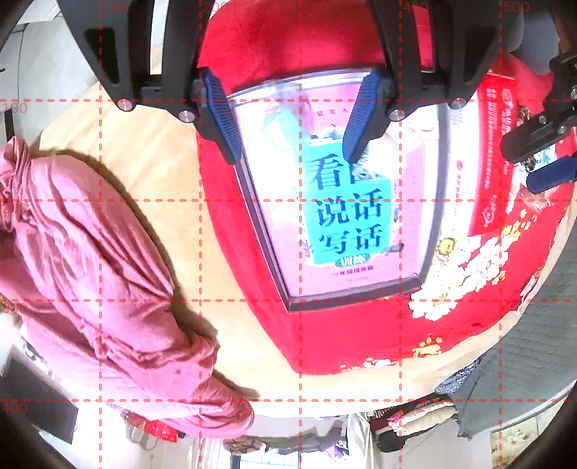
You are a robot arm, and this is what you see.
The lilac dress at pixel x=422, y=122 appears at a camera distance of 18 centimeters.
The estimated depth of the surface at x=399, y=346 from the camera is 45 centimeters.
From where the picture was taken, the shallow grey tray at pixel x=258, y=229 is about 25 centimeters away.
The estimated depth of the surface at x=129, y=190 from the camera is 26 centimeters.
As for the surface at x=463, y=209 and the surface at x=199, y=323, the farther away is the surface at x=199, y=323.
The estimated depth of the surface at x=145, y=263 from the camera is 27 centimeters.
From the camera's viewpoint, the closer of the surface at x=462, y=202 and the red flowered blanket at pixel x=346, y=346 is the surface at x=462, y=202.
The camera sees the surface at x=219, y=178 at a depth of 24 centimeters.
